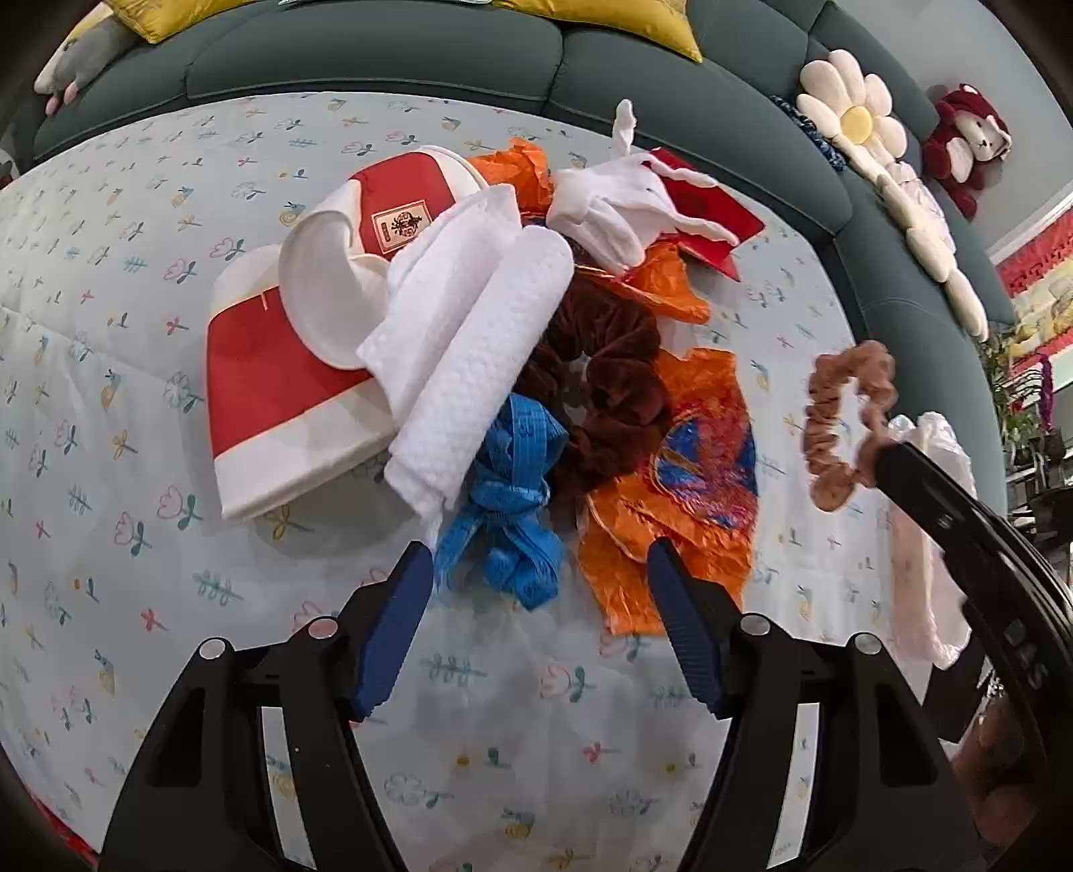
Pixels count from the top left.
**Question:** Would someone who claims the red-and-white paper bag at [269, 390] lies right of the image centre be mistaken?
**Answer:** yes

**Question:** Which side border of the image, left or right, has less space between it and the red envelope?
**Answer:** right

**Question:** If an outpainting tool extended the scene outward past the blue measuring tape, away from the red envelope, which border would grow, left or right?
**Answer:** left

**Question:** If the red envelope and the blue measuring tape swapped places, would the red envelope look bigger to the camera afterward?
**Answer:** yes

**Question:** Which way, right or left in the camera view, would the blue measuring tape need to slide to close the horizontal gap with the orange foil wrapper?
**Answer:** right

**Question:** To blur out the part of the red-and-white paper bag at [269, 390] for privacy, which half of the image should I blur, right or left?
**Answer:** left

